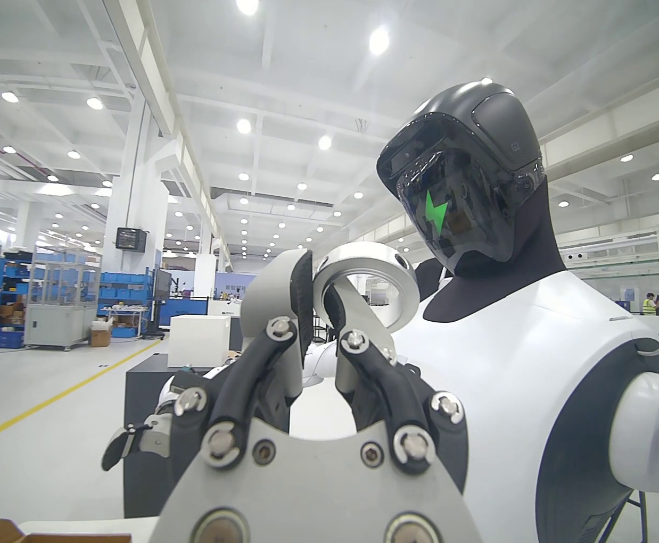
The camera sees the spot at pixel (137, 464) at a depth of 3.3ft.
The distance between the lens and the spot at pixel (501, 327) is 0.9ft.
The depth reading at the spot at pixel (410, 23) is 10.0ft.
